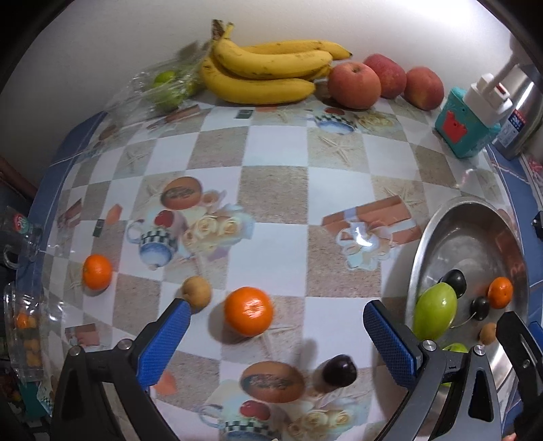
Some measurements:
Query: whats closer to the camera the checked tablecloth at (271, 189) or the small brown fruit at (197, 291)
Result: The small brown fruit, by the look of it.
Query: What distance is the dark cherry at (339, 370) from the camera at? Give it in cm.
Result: 12.4 centimetres or so.
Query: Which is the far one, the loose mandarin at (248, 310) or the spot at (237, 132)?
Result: My answer is the spot at (237, 132).
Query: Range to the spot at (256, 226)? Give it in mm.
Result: About 183 millimetres from the camera.
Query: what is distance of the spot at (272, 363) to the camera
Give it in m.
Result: Approximately 0.146 metres.
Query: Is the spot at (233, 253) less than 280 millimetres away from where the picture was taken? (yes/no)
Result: Yes.
